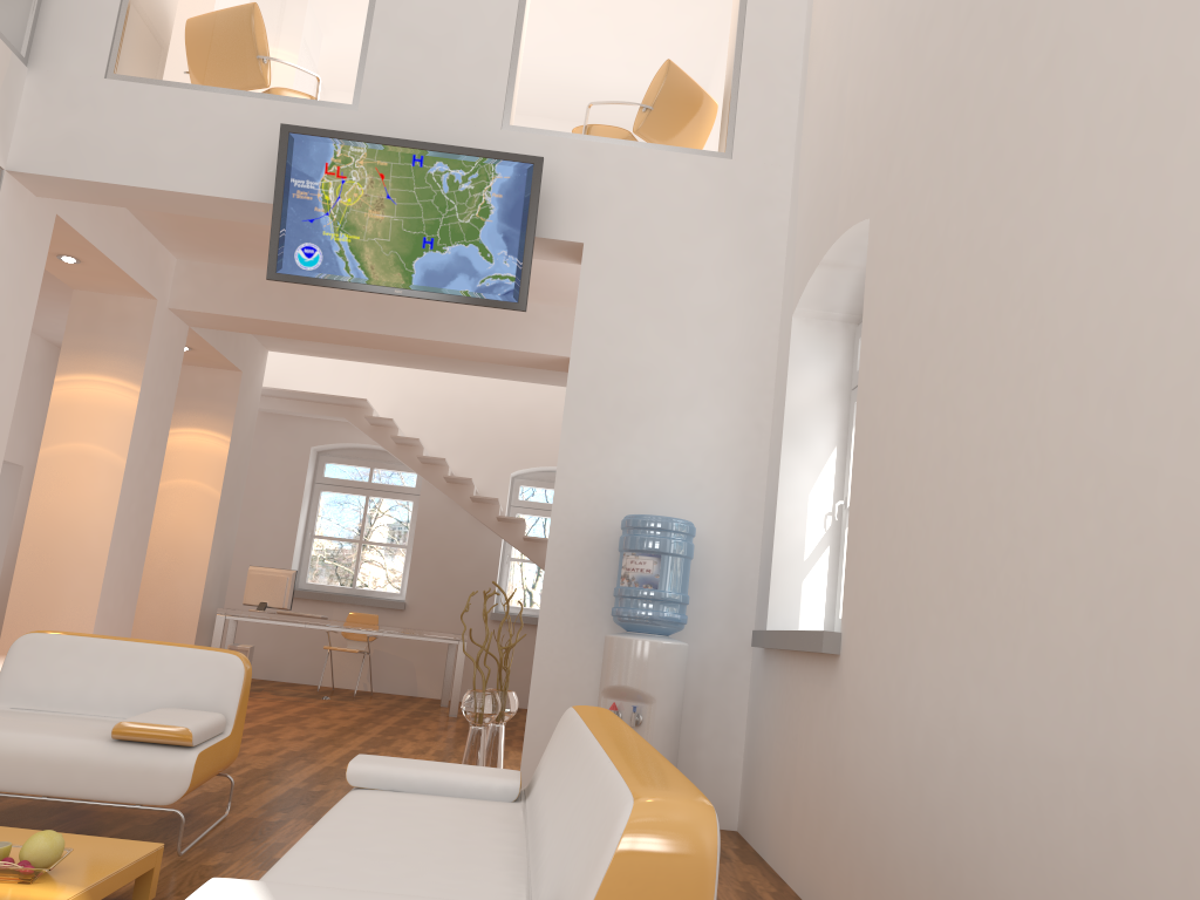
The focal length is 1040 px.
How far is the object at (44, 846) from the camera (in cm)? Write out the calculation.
Edge pixels: (20, 849), (65, 849)
True size ≈ 11.3 cm
Apparent size = 65 − 20 = 45 px
Depth = focal length × true size / apparent size = 1040 × 11.3 / 45 = 261.2 cm
